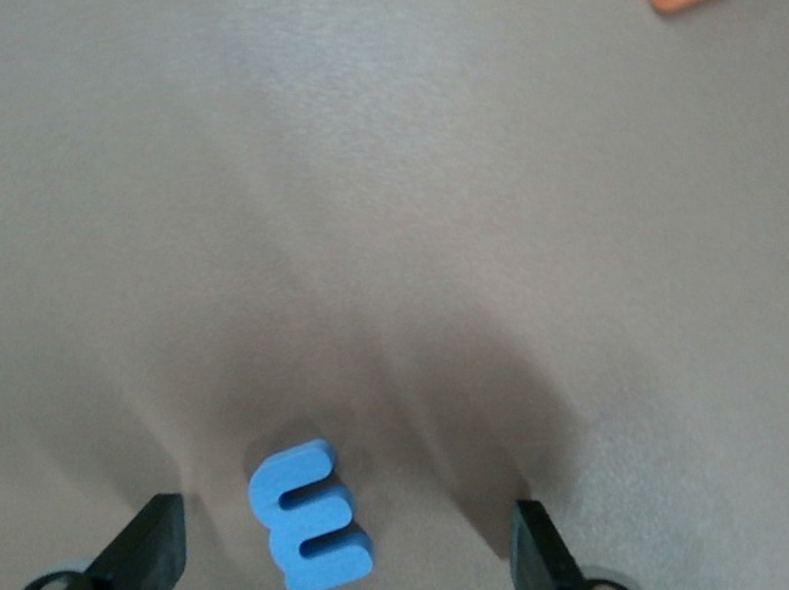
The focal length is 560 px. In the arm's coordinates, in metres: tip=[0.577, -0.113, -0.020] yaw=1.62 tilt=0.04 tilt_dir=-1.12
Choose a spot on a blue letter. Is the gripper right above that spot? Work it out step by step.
Blue letter: pixel (306, 521)
Going straight down, the gripper lands at: (348, 525)
Offset right in the image ≈ -0.008 m
Offset up in the image ≈ 0.011 m
Image right, in the arm's axes = (cos(yaw), sin(yaw)) = (cos(1.62), sin(1.62)) = (-0.049, 0.999)
Image up, in the arm's axes = (-sin(yaw), cos(yaw)) = (-0.999, -0.049)
Move = offset right × image right + offset up × image up = -0.008 × (-0.049, 0.999) + 0.011 × (-0.999, -0.049) = (-0.011, -0.009) m
Target = tip + move = (0.577, -0.113) + (-0.011, -0.009) = (0.566, -0.122) m
Length of the move = √((-0.011)² + (-0.009)²) = 0.014 m
Lined up (within 0.02 m)? 0.014 < 0.02, so yes
